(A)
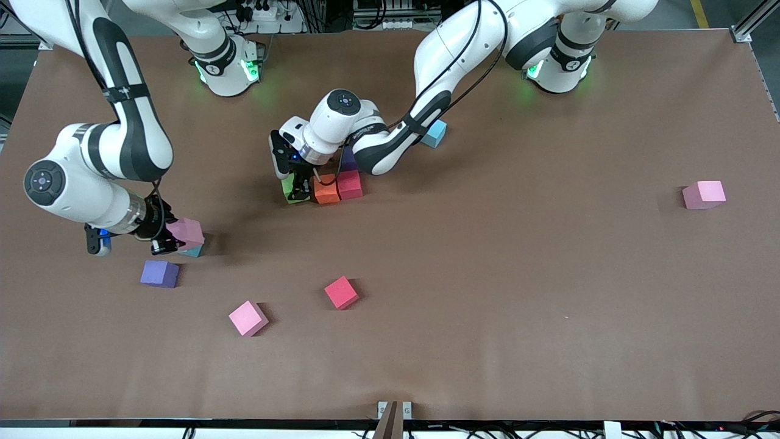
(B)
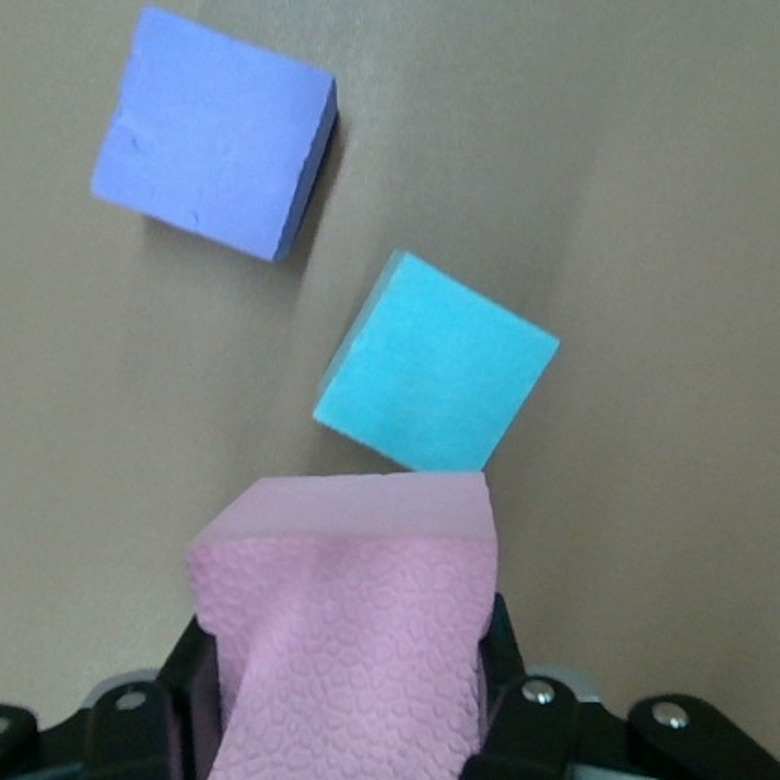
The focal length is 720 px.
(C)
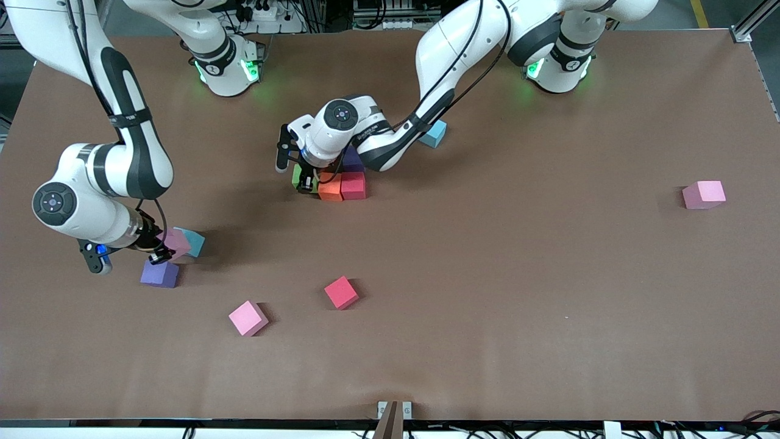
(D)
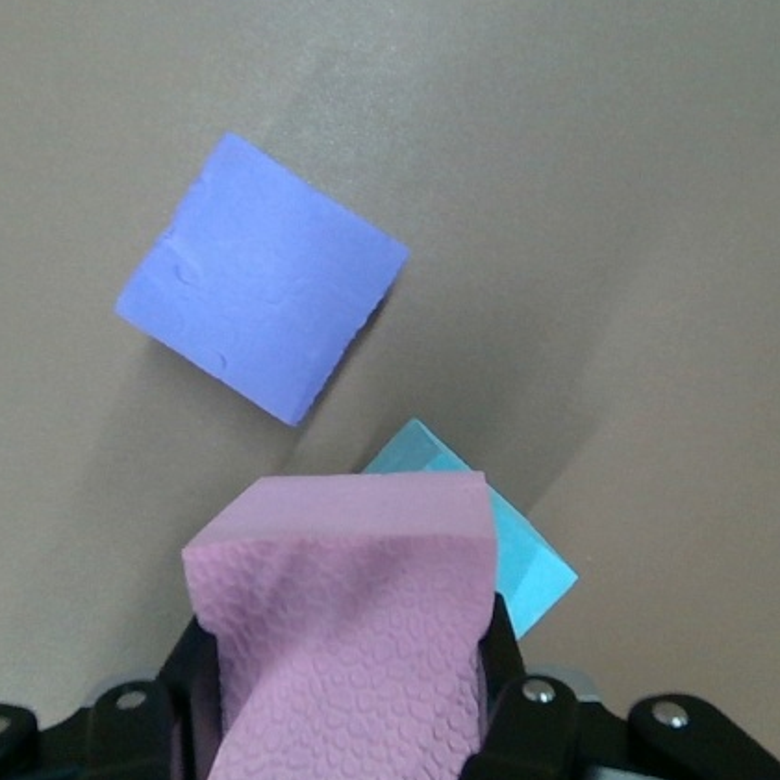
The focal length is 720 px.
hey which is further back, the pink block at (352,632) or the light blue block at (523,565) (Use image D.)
The light blue block.
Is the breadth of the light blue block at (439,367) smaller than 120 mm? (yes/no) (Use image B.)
Yes.
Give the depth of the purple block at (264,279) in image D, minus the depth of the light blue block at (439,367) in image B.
-37 mm.
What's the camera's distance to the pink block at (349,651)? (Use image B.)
135 mm.
